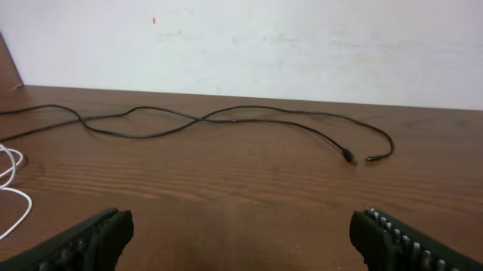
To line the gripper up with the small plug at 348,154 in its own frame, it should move 174 millimetres right and 134 millimetres down.
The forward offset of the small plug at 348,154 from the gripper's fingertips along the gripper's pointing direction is 280 millimetres.
